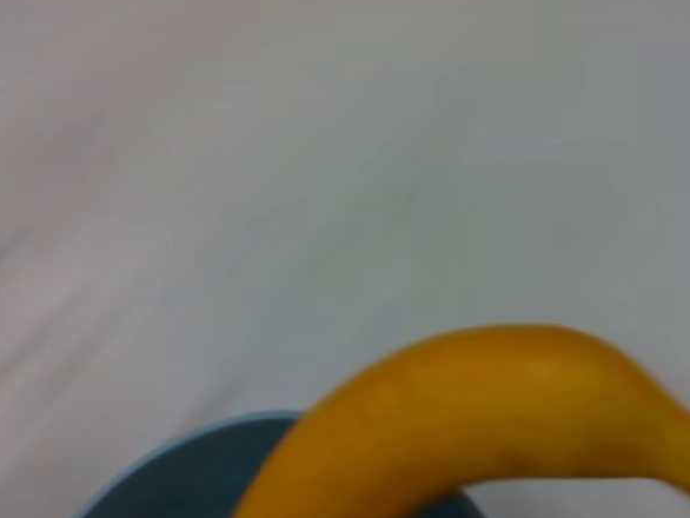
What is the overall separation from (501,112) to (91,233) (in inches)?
9.54

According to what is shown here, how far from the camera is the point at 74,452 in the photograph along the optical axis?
1.040 feet

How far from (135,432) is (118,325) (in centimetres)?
6.6

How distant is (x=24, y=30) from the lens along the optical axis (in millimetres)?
596

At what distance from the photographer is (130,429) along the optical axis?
1.045 feet

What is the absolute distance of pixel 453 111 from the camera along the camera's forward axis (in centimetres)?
40.9

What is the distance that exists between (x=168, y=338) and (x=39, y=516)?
0.094 meters

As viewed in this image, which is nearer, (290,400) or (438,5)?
(290,400)

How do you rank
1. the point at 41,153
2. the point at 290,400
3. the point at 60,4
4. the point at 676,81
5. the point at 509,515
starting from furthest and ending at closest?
1. the point at 60,4
2. the point at 41,153
3. the point at 676,81
4. the point at 290,400
5. the point at 509,515

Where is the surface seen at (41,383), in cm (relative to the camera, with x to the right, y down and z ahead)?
(-14.7, 6.0, 34.8)

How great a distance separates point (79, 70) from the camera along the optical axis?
53.5 centimetres

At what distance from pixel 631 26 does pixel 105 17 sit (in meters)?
0.395

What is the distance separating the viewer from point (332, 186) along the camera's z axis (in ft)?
1.287

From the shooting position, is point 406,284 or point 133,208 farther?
point 133,208

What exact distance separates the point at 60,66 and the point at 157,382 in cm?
31.9

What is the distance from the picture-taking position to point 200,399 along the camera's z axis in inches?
12.61

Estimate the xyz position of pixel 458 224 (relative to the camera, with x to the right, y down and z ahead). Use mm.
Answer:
(56, -17, 354)

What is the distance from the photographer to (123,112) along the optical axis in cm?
48.6

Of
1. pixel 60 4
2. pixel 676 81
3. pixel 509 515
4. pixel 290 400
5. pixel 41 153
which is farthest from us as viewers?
pixel 60 4

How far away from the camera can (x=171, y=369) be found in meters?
0.336

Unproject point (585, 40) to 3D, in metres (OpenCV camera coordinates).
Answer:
(0.140, -0.127, 0.421)

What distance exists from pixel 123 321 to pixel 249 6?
28.3cm
